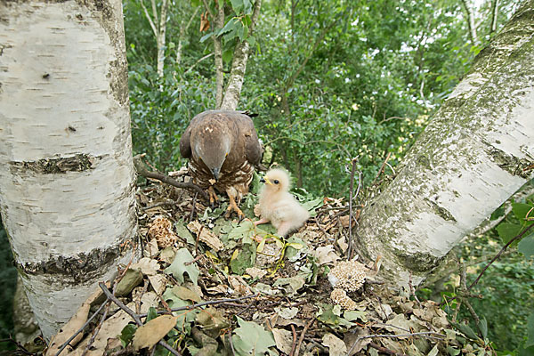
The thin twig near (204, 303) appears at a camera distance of 56.1 centimeters.
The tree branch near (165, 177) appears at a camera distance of 94.5 centimeters.
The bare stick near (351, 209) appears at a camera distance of 86.0 centimeters.
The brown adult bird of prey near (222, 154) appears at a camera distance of 103.2 centimeters.
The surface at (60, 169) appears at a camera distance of 53.8 centimeters.
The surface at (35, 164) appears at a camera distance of 52.7 centimeters.
